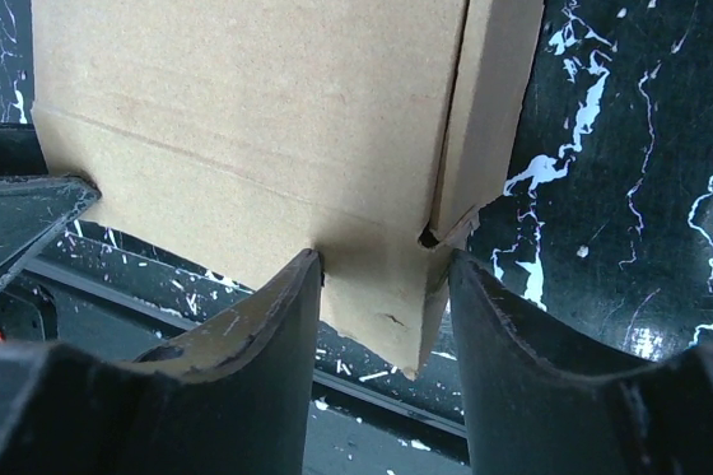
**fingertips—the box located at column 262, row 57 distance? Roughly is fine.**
Around 3 inches, I'd say.

